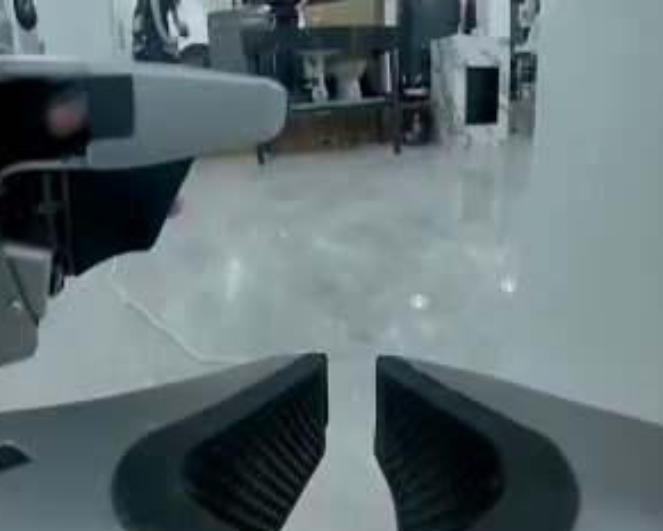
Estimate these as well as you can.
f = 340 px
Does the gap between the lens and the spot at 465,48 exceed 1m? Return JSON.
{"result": true}
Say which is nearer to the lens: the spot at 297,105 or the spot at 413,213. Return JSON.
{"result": "spot at 413,213"}
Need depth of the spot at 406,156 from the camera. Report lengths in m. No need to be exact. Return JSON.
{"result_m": 2.2}
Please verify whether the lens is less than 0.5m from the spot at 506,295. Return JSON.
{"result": false}
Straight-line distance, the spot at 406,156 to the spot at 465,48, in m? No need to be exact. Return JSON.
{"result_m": 0.9}
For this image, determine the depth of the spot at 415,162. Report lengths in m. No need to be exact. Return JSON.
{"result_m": 2.0}
